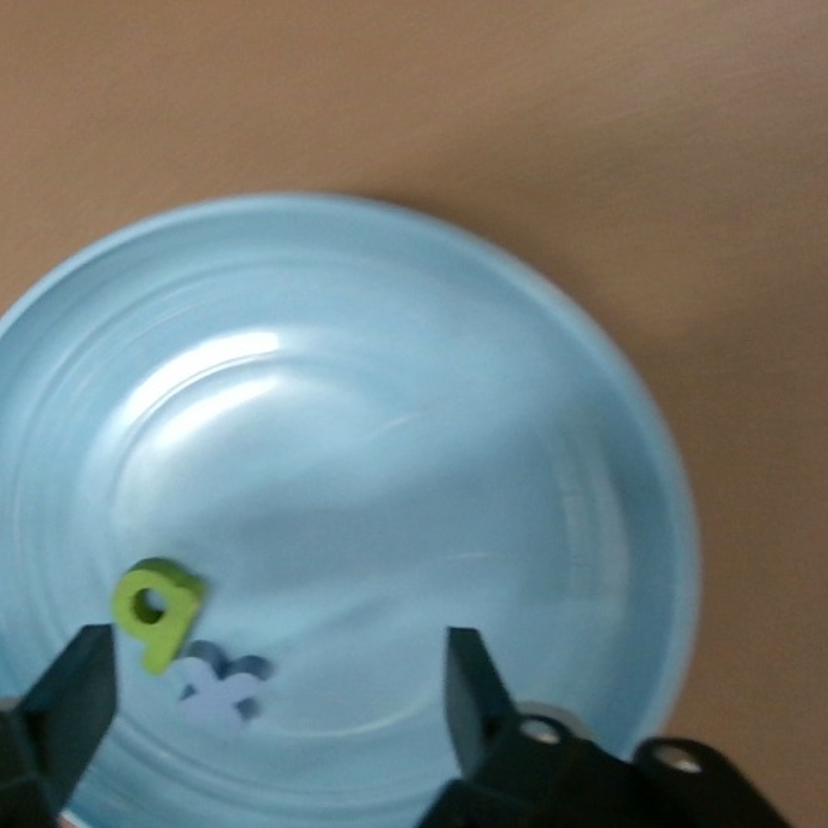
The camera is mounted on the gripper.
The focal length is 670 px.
Question: gripper has to go right for the pale blue letter at pixel 219,687?
(A) No (B) Yes
Answer: A

Question: gripper has to go right for the green letter at pixel 161,609?
(A) No (B) Yes
Answer: A

Question: gripper has to go right for the blue plate at pixel 540,433?
(A) Yes (B) No
Answer: A

Question: In the picture from the camera on the wrist, what's the up/down difference between the blue plate at pixel 540,433 and the gripper's direction line?
(A) 5.8 cm up (B) 5.8 cm down
Answer: A

Question: After a 2.1 cm push forward along its pointing axis, is the end effector still shy of the green letter at pixel 161,609?
(A) No (B) Yes
Answer: B

